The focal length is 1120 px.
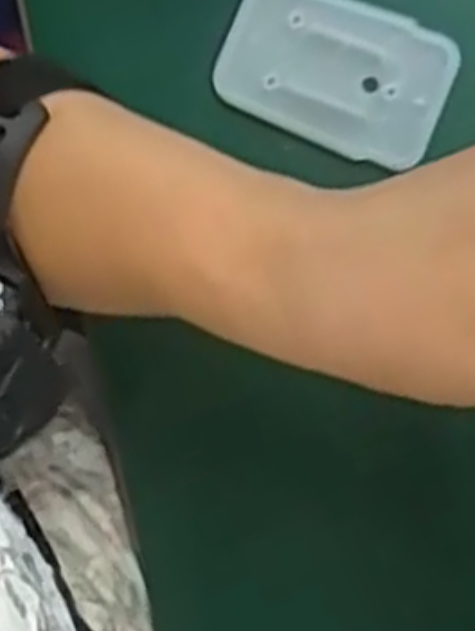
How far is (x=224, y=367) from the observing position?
35.7 cm

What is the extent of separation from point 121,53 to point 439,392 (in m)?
0.177

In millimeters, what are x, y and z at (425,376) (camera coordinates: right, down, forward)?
(39, 12, 235)

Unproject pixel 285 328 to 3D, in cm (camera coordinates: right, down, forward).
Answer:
(1.0, 0.2, 24.5)

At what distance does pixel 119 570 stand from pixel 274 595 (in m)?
0.055

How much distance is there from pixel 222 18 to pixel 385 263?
14.7cm

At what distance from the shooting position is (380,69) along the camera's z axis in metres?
0.339

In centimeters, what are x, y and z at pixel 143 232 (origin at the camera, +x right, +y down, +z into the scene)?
(-2.1, -1.9, 25.2)

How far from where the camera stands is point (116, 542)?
35.2 centimetres

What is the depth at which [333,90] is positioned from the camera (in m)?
0.342

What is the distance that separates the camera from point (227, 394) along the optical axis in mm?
360

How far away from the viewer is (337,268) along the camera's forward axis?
23.3cm

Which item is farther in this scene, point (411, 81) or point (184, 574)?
point (184, 574)

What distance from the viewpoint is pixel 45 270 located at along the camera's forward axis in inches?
10.90

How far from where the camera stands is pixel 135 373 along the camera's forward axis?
1.175ft

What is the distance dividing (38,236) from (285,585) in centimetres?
15.9

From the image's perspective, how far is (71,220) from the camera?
0.857ft

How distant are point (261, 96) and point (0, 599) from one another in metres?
0.183
